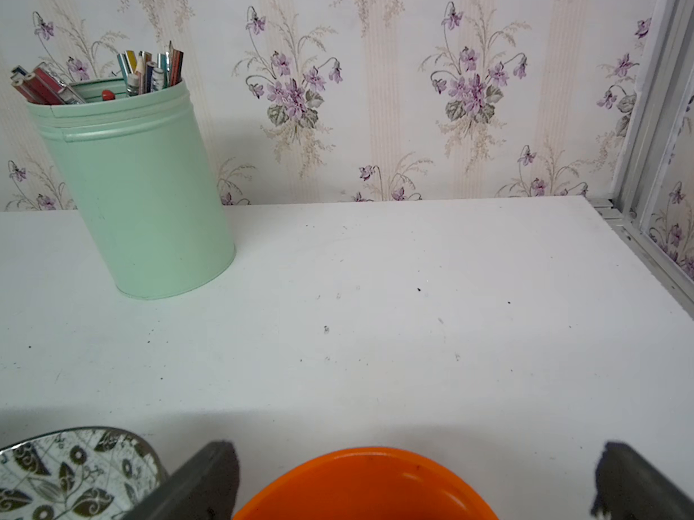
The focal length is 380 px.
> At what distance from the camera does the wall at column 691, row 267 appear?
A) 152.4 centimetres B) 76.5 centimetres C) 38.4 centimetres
C
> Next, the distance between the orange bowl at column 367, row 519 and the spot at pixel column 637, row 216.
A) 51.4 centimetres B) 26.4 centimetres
A
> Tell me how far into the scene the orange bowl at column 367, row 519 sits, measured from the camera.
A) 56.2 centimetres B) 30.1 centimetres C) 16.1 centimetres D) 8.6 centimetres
C
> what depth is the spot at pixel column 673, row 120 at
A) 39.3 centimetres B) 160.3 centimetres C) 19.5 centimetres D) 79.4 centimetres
A
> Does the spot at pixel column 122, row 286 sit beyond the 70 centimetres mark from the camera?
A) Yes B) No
B
